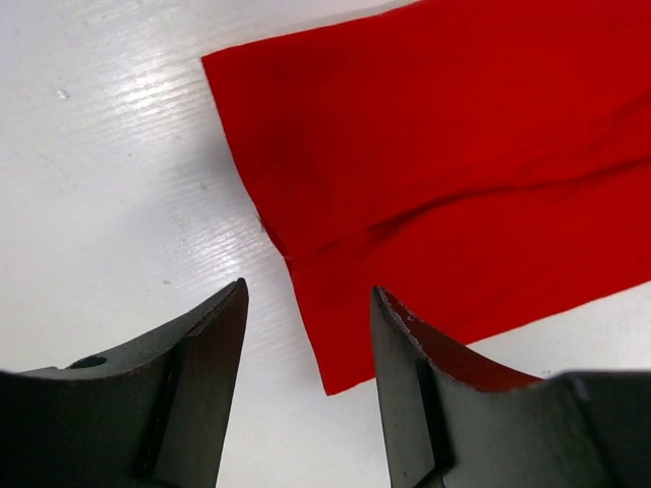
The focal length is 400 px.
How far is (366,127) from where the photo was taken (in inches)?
9.06

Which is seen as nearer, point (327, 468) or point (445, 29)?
point (445, 29)

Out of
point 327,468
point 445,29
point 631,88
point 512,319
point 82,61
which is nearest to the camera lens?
point 82,61

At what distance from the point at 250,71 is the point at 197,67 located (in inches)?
1.09

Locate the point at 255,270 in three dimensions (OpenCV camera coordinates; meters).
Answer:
(-0.044, 0.016, 0.258)

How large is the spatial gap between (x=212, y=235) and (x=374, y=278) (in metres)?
0.110

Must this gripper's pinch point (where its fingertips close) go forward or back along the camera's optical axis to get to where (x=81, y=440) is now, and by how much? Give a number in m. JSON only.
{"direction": "back", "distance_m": 0.094}

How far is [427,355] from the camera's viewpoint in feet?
0.273

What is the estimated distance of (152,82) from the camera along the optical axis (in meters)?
0.208

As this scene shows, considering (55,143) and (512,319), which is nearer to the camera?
(55,143)

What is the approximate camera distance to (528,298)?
305 mm

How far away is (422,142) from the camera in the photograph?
0.240 meters

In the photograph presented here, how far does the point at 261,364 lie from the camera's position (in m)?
0.285

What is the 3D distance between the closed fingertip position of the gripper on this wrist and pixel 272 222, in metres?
0.099

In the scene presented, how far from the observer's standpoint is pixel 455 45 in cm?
22.5

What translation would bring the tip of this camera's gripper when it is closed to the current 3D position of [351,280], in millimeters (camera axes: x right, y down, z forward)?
(24, 5, 117)

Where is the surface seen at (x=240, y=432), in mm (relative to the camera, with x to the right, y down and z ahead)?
(-64, 143, 304)

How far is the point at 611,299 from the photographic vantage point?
0.330 meters

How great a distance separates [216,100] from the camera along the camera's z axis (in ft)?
0.704

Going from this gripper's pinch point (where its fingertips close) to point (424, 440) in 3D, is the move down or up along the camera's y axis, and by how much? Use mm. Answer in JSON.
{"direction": "down", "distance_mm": 17}

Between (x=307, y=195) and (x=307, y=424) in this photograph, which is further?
(x=307, y=424)

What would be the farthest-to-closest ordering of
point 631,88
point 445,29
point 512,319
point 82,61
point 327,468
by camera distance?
point 327,468 → point 512,319 → point 631,88 → point 445,29 → point 82,61

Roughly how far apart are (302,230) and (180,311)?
0.318 feet

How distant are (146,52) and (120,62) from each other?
0.014 metres

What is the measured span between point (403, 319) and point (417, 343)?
1.8 centimetres

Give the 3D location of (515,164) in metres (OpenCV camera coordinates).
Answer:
(0.124, -0.054, 0.258)

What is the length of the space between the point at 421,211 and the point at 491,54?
10.0 cm
